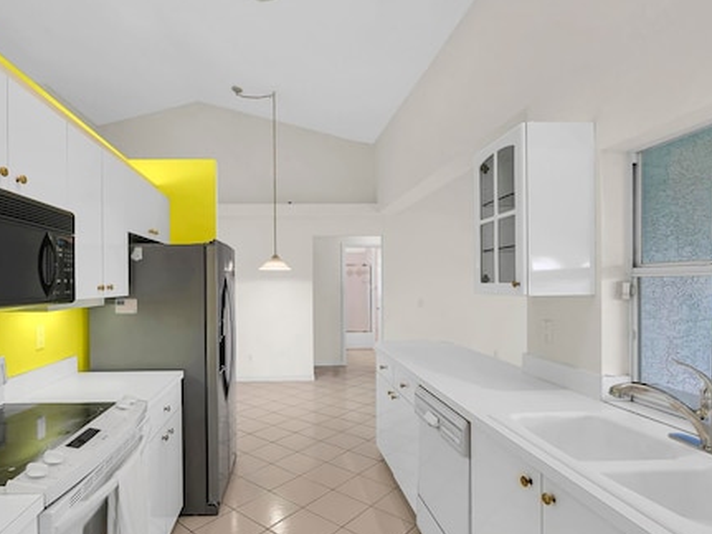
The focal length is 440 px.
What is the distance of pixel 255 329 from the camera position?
19.5 feet

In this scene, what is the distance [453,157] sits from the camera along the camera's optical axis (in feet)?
11.4

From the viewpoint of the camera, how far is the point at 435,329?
5.11 meters

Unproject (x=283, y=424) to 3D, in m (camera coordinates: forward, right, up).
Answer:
(4.15, -0.73, -1.54)

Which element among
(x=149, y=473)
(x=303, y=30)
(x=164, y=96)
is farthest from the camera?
(x=164, y=96)

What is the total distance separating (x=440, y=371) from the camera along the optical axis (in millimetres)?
2433

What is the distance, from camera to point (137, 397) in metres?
1.84

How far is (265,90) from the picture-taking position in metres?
5.03

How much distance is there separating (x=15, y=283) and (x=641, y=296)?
2.31 metres

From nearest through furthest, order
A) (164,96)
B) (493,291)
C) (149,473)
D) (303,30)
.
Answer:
1. (149,473)
2. (493,291)
3. (303,30)
4. (164,96)

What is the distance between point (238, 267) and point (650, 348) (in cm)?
491

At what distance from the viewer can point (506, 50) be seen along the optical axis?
267 cm

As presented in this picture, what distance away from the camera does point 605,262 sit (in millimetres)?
1964

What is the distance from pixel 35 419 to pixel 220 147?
16.1ft

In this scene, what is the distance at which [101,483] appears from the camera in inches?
48.7

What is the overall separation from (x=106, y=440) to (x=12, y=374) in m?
0.87

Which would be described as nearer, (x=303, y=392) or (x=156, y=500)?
(x=156, y=500)

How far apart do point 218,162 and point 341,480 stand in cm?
442

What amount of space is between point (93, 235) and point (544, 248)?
2013 millimetres

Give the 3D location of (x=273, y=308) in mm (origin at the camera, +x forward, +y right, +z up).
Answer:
(6025, -1190, -587)

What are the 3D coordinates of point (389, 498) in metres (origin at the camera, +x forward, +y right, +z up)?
(2.78, 0.20, -1.48)

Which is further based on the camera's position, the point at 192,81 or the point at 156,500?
the point at 192,81

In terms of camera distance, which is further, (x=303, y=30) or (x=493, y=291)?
(x=303, y=30)
